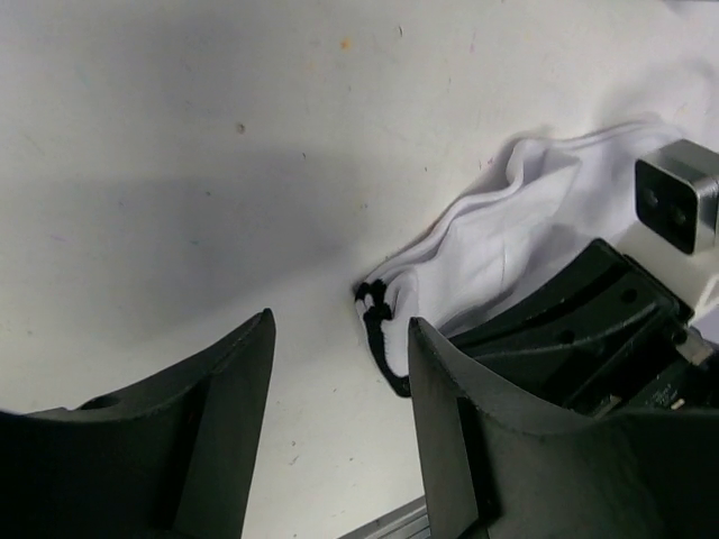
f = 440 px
### the depth at the spot at pixel (475, 357)? (in cm)
21.7 cm

### Depth to the spot at pixel (34, 99), please. (in cm)
10.4 cm

### I want to know how far the spot at pixel (456, 381) is from the spot at pixel (34, 99). (in cm)
11.7 cm

### Check if the spot at pixel (74, 30) is closer to camera than the spot at pixel (629, 87). (yes/no)
yes

